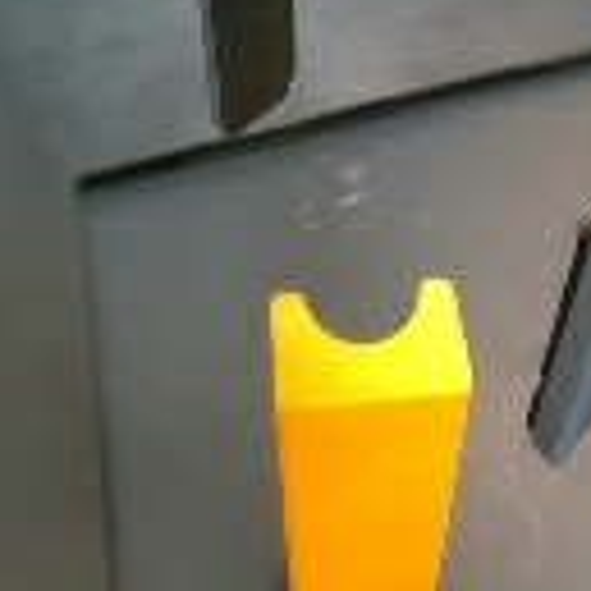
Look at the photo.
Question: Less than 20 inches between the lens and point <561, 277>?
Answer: Yes.

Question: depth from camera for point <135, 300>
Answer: 12.9 inches.

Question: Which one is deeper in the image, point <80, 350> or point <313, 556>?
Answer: Point <80, 350>.

